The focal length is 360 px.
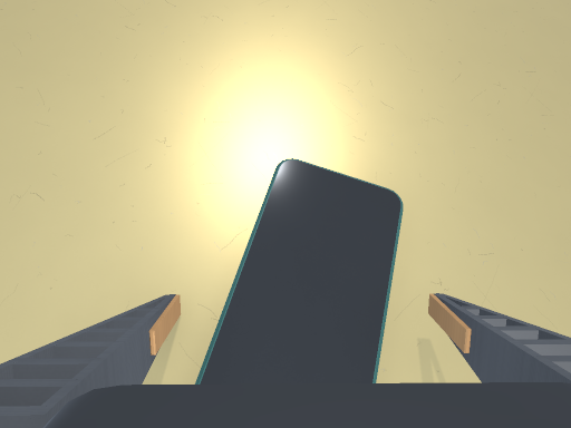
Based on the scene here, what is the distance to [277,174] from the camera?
186 millimetres

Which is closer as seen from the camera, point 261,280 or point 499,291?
point 261,280

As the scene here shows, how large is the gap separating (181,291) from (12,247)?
7.7 centimetres

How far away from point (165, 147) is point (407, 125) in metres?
0.14

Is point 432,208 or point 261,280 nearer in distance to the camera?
point 261,280

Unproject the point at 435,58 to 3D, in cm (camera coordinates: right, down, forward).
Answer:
(10.7, -11.1, 25.6)

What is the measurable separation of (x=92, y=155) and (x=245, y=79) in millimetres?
100

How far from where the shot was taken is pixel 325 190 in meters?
0.18

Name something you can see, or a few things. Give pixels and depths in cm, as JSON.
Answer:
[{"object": "phone", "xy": [309, 283], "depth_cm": 16.2}]

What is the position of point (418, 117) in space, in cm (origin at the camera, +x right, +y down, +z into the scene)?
(8.4, -6.1, 22.8)

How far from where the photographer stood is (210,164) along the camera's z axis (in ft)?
0.63

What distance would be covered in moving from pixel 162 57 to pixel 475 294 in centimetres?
22.3

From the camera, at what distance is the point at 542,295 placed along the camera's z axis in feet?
0.60

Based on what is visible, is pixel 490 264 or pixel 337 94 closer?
pixel 490 264

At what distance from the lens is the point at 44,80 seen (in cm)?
20.3

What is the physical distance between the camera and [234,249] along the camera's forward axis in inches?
6.83

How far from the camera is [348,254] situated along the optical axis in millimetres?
171

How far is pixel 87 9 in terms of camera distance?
0.23 metres
